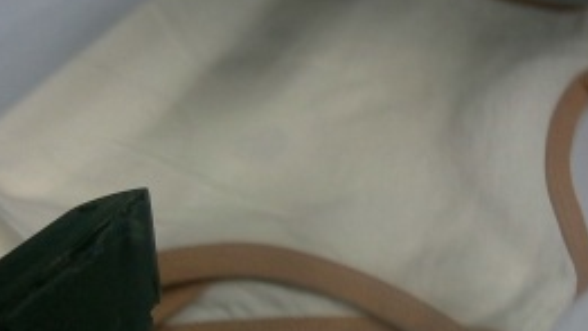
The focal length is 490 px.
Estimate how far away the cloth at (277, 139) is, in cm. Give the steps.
Actual size ≈ 24.6 cm
Edge pixels: (2, 119), (568, 161)
Size in pixels = √((568 - 2)² + (161 - 119)²) = 568 px
Depth = focal length · actual size / size in pixels = 490 · 24.6 / 568 = 21.2 cm
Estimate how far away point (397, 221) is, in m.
0.191
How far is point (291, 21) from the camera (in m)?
0.256
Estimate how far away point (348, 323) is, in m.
0.166
